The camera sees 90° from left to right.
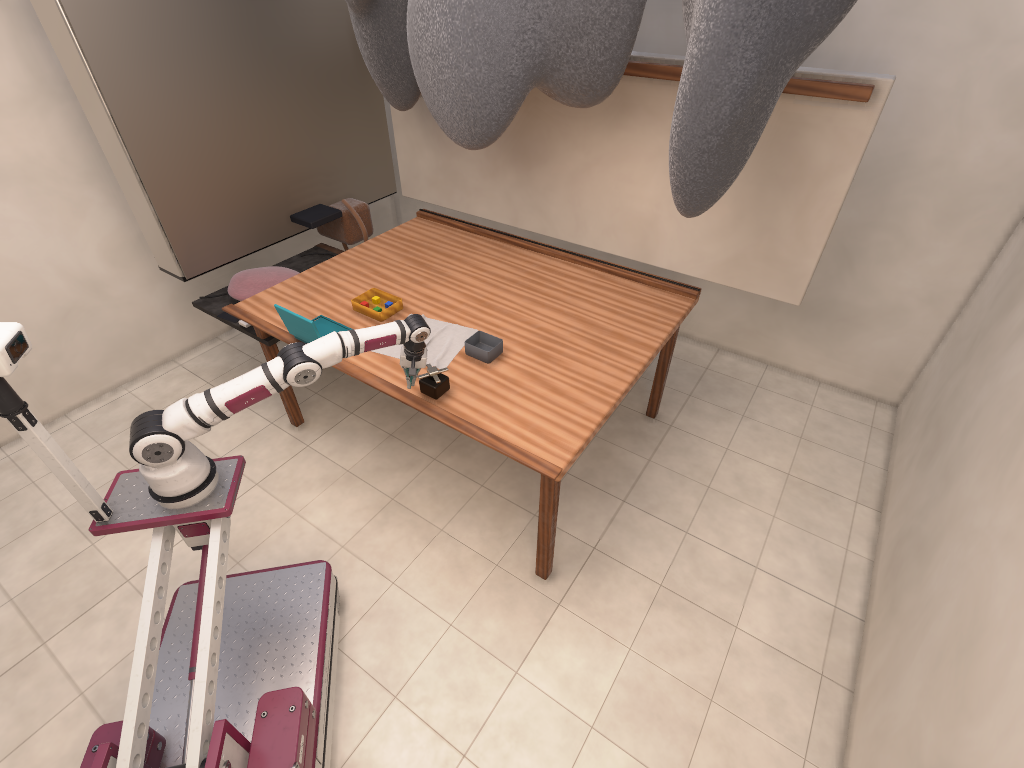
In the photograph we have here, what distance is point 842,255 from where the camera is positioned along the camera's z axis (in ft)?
8.64

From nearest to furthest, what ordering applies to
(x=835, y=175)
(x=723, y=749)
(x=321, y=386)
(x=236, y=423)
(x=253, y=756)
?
(x=253, y=756), (x=723, y=749), (x=835, y=175), (x=236, y=423), (x=321, y=386)

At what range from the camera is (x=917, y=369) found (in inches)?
107.07

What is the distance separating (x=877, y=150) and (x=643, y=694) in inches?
98.74

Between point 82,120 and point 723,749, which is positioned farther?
point 82,120

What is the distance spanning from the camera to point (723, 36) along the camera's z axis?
1.49 metres

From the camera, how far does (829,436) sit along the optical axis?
106.80 inches

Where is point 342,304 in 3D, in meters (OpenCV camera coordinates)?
(-0.758, -0.355, 2.296)

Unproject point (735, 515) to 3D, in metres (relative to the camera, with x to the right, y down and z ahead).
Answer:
(1.015, 0.597, 2.332)

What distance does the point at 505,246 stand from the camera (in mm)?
2749

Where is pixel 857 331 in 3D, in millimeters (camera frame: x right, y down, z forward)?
(1874, -285, 2787)

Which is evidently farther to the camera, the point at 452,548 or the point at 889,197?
the point at 889,197

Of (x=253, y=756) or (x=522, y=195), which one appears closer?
(x=253, y=756)

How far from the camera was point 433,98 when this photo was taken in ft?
6.85

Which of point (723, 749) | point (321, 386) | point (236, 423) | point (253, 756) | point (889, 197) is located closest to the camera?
point (253, 756)

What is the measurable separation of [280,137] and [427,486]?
1950 millimetres

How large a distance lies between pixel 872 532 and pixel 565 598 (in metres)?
1.41

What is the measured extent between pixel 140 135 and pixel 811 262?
2.92m

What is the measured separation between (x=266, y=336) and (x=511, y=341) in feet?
3.88

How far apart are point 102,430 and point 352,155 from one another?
205.6cm

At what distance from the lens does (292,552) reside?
2.19 m

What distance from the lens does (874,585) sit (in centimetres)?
202.7

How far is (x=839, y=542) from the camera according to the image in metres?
2.23
